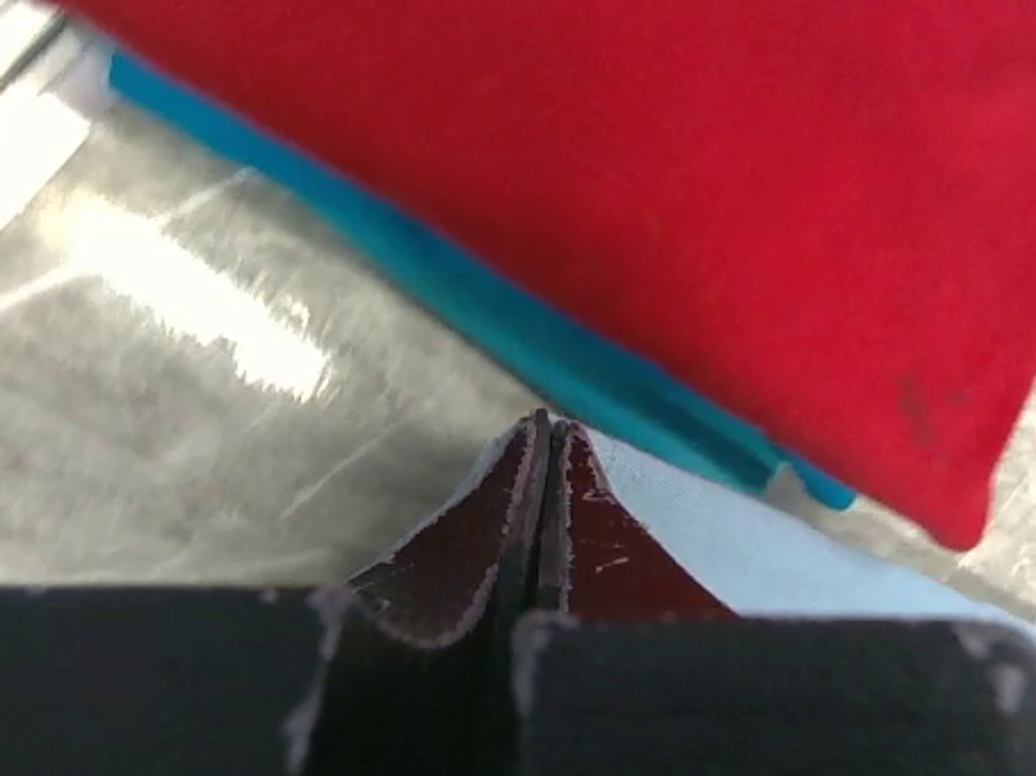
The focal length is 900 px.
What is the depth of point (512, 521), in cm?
9.8
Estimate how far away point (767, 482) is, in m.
0.265
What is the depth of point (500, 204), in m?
0.173
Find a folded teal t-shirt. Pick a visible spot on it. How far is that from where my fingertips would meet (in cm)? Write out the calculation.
Where the fingertips would meet: at (554, 440), depth ≈ 14.9 cm
Folded teal t-shirt: at (434, 295), depth ≈ 23.2 cm
Forward = object depth − fingertip depth = 23.2 − 14.9 = 8.3 cm
Right of the fingertips ≈ -3.4 cm
Down from the fingertips ≈ -2.8 cm
Distance = √(forward² + right² + down²) = √(8.3² + (-3.4)² + (-2.8)²) = 9.4 cm
